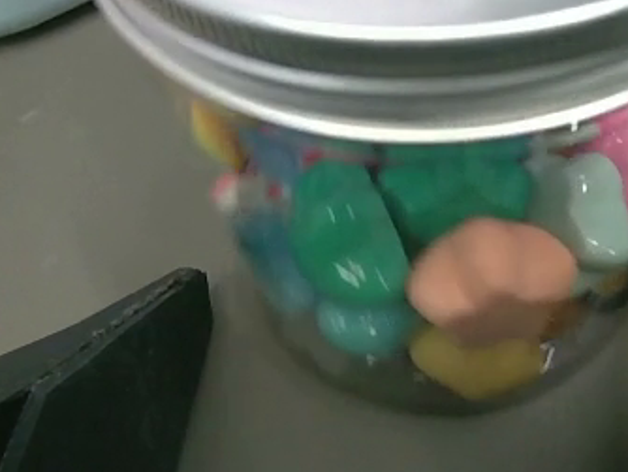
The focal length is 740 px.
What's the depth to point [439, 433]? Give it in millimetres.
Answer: Close to 134 millimetres.
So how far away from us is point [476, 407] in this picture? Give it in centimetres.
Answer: Estimated at 13.3 centimetres.
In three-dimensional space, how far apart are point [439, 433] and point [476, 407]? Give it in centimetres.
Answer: Close to 0.8 centimetres.
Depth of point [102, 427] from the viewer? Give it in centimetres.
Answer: Looks like 10.7 centimetres.
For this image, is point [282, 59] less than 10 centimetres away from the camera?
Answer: Yes
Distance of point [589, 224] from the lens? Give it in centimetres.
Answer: I'd say 10.2 centimetres.
